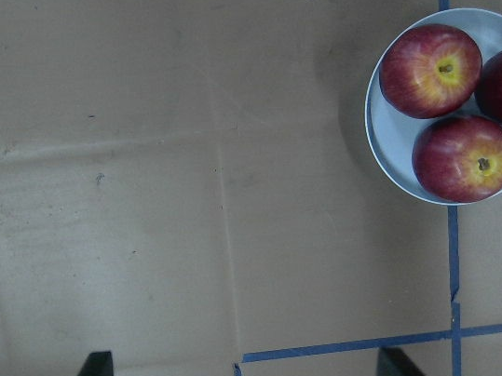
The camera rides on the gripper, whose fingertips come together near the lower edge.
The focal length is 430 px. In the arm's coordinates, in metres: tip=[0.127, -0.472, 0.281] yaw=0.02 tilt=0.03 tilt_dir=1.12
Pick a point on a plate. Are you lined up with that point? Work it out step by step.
Plate: at (391, 131)
Where the gripper would land: (220, 241)
Error right in the picture: about 0.167 m
Error up in the picture: about 0.106 m
Picture right, in the arm's axes = (cos(yaw), sin(yaw)) = (cos(0.02), sin(0.02)) = (1.000, 0.020)
Picture up, in the arm's axes = (-sin(yaw), cos(yaw)) = (-0.020, 1.000)
Move = error right * picture right + error up * picture up = 0.167 * (1.000, 0.020) + 0.106 * (-0.020, 1.000) = (0.165, 0.109) m
New position = tip + move = (0.127, -0.472) + (0.165, 0.109) = (0.292, -0.363) m
Length of the move = sqrt(0.165^2 + 0.109^2) = 0.198 m
Lined up (within 0.02 m)? 0.198 >= 0.02, so no
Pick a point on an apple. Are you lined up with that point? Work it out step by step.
Apple: at (430, 68)
Where the gripper would land: (220, 241)
Error right in the picture: about 0.171 m
Error up in the picture: about 0.150 m
Picture right, in the arm's axes = (cos(yaw), sin(yaw)) = (cos(0.02), sin(0.02)) = (1.000, 0.020)
Picture up, in the arm's axes = (-sin(yaw), cos(yaw)) = (-0.020, 1.000)
Move = error right * picture right + error up * picture up = 0.171 * (1.000, 0.020) + 0.150 * (-0.020, 1.000) = (0.168, 0.153) m
New position = tip + move = (0.127, -0.472) + (0.168, 0.153) = (0.295, -0.319) m
Length of the move = sqrt(0.168^2 + 0.153^2) = 0.227 m
Lined up (within 0.02 m)? 0.227 >= 0.02, so no
